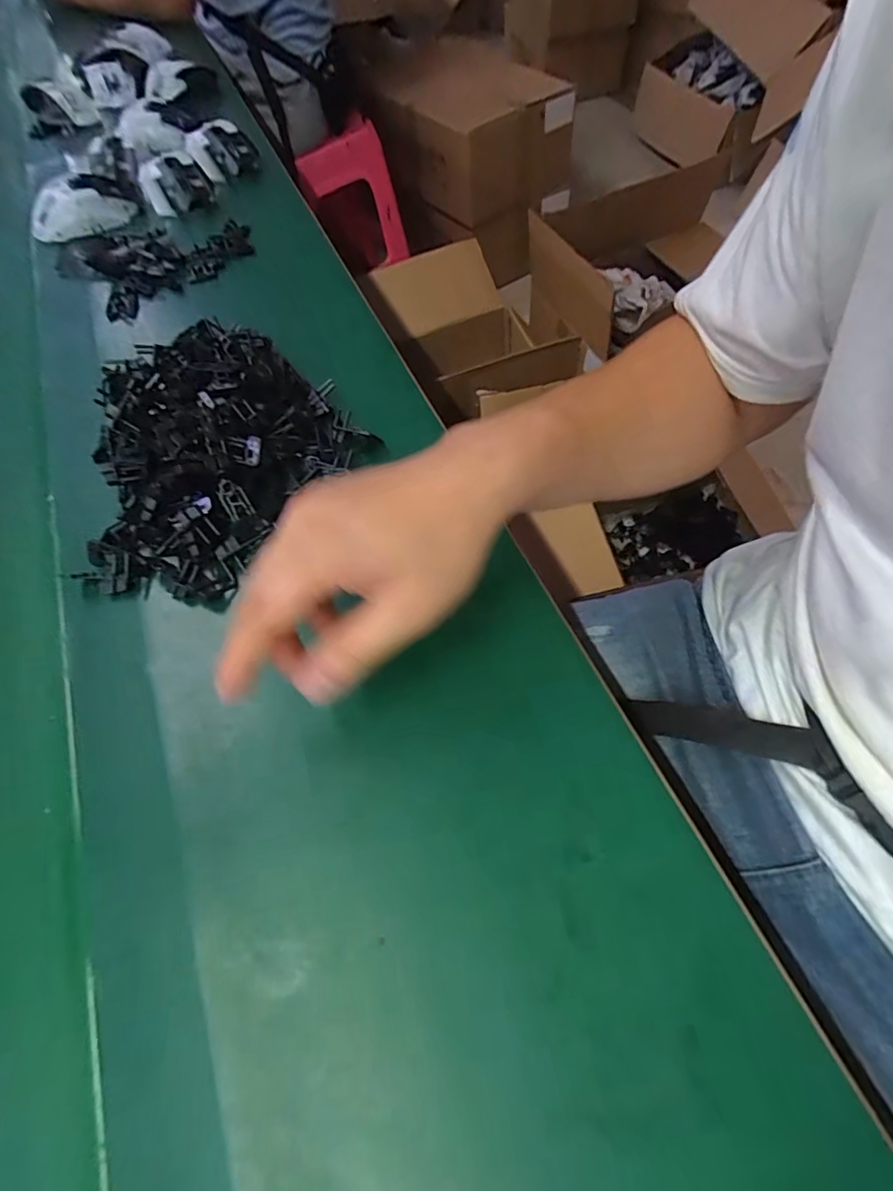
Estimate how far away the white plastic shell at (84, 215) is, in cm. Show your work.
Edges: (32, 210), (139, 210)
Actual span ≈ 11.4 cm
Apparent span = 139 - 32 = 107 px
Focal length ≈ 530 px
Distance = focal length * actual span / apparent span = 530 * 11.4 / 107 = 56.5 cm
